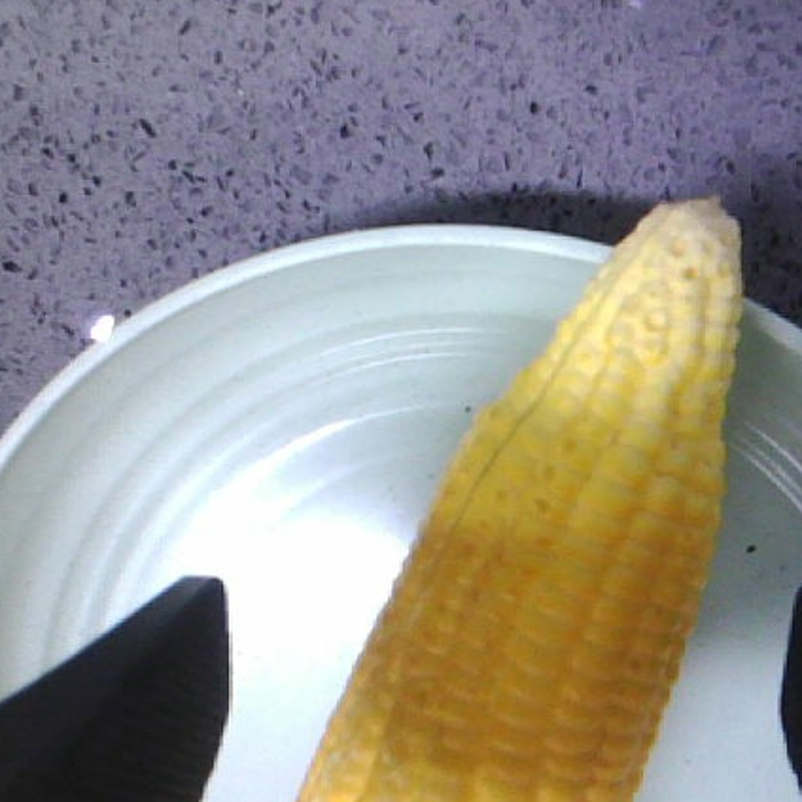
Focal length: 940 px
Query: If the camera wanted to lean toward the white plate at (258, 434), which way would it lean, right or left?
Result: Left.
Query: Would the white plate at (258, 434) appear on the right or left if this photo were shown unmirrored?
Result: Left.
